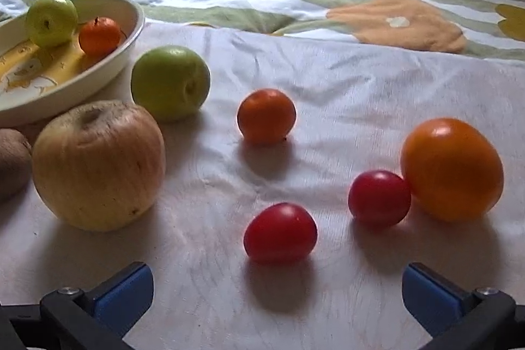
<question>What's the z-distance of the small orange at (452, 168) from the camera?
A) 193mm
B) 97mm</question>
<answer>A</answer>
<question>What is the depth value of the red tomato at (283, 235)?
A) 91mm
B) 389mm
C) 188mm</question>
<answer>C</answer>
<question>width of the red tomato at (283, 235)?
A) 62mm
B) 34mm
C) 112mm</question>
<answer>B</answer>
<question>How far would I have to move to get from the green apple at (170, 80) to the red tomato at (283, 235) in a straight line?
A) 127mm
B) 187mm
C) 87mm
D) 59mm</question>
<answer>A</answer>
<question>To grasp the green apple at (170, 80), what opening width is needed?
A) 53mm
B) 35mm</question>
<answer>A</answer>
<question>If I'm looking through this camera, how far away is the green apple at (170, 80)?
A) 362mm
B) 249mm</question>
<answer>B</answer>
